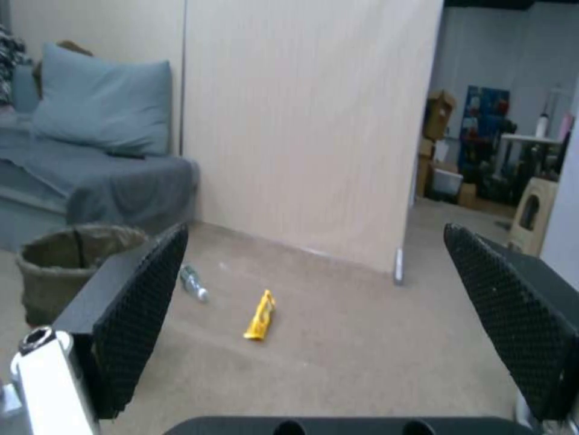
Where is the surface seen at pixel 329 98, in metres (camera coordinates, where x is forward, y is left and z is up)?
(1.514, -0.193, 0.460)

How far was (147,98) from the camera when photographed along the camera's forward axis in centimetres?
162.0

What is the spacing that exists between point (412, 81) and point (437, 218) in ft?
7.086

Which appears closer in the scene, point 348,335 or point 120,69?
point 348,335

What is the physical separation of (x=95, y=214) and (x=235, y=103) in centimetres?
84.0

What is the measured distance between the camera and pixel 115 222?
1138 millimetres

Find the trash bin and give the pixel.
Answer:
(64, 266)

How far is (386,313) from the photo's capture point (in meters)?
1.209

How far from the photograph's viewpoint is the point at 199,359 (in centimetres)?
81.4

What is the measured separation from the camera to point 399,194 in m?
1.516

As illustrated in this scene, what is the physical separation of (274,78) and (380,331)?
42.63 inches

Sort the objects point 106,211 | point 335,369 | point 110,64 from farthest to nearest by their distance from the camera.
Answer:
point 110,64 → point 106,211 → point 335,369

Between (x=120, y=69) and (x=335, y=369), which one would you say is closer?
(x=335, y=369)

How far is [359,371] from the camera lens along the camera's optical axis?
87.7 centimetres

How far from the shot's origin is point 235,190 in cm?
171.1

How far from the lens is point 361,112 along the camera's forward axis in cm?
148.9

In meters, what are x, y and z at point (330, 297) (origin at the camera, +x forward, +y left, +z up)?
(1.241, -0.166, -0.254)

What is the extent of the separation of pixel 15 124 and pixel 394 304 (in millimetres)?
2141
